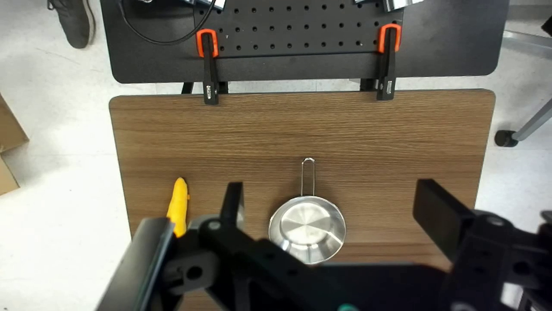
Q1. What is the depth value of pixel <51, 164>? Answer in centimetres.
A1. Depth: 130 centimetres.

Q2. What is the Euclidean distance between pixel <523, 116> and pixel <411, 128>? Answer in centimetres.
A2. My estimate is 95 centimetres.

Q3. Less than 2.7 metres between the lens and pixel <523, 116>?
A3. yes

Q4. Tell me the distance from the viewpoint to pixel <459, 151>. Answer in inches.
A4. The camera is 21 inches from pixel <459, 151>.

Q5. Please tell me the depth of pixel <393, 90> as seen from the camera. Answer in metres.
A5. The depth is 0.44 metres.

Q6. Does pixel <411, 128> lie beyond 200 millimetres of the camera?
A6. yes

